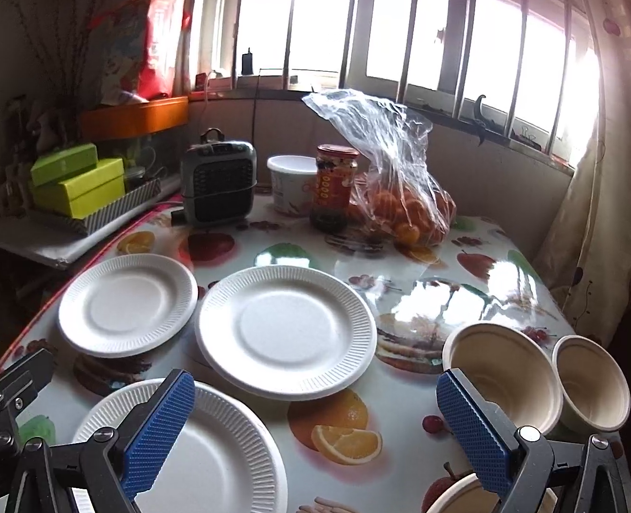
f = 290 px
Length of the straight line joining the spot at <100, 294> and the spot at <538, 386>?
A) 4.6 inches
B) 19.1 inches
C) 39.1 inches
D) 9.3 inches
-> B)
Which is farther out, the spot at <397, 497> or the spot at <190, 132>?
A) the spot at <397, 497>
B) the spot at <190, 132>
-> B)
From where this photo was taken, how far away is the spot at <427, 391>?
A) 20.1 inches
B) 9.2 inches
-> B)
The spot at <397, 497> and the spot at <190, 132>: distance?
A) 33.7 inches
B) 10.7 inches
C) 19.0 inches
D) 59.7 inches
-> A)
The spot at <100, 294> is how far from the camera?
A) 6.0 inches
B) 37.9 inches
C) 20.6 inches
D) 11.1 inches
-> D)
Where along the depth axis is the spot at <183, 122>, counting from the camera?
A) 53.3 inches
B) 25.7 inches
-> B)
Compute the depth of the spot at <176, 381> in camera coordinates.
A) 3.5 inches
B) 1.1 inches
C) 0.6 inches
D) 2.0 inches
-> A)
